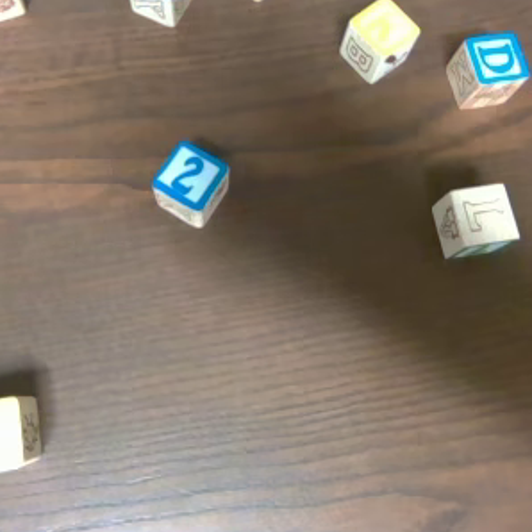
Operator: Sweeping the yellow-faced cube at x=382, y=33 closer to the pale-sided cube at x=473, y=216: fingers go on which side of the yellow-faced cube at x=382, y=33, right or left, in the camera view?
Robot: left
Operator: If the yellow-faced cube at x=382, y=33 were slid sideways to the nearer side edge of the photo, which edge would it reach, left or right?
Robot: right
